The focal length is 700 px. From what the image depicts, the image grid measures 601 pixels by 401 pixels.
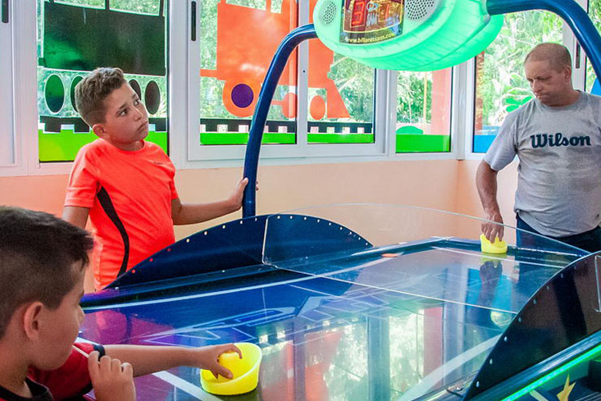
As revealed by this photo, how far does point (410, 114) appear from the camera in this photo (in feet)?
16.4

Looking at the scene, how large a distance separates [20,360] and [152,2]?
99.7 inches

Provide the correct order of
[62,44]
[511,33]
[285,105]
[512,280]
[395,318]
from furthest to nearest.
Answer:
[511,33]
[285,105]
[62,44]
[512,280]
[395,318]

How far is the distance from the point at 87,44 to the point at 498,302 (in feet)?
6.66

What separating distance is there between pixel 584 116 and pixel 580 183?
27 centimetres

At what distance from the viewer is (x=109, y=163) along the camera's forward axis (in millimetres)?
2177

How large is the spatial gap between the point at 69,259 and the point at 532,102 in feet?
8.43

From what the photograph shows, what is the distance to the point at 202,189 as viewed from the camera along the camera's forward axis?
3407mm

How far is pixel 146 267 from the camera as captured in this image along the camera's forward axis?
196 centimetres

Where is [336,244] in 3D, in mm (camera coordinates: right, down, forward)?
(123, 151, 2397)

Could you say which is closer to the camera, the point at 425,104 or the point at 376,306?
the point at 376,306

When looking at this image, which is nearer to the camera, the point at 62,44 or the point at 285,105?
the point at 62,44

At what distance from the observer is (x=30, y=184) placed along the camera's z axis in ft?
8.97

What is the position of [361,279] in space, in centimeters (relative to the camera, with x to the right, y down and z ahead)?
(18, 23, 208)

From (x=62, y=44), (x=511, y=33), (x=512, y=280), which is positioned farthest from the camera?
(x=511, y=33)

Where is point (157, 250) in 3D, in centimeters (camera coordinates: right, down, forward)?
(-46, 16, 224)

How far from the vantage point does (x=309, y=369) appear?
1.32 meters

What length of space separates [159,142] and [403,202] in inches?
82.0

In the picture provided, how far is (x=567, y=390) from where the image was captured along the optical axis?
56.7 inches

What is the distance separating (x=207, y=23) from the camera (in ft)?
11.4

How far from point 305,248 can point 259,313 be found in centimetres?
67

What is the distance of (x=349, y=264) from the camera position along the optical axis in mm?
2255

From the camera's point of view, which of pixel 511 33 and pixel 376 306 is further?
pixel 511 33
